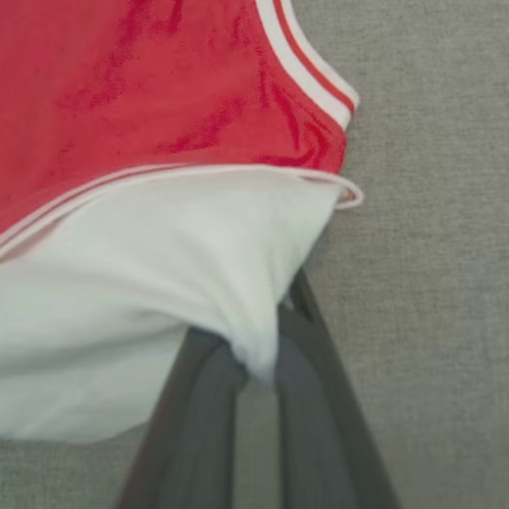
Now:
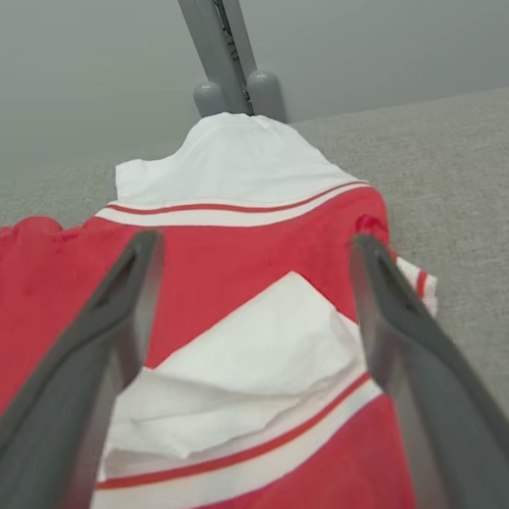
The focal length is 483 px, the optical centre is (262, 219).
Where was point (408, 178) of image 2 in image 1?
out of view
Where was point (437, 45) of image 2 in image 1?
out of view
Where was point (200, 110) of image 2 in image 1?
out of view
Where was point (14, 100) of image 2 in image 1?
out of view
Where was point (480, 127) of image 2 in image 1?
out of view
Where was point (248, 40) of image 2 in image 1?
out of view
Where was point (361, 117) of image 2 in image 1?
out of view
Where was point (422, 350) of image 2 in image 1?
on the gripper
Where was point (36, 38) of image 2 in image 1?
out of view
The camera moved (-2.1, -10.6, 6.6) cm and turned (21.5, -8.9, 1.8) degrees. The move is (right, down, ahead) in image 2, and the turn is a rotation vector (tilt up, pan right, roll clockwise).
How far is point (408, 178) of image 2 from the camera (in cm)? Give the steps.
Match in image 1: out of view, so can't triangulate
Depth ~ 26.2 cm
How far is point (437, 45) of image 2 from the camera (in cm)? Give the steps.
Match in image 1: out of view, so can't triangulate
Depth ~ 54.5 cm
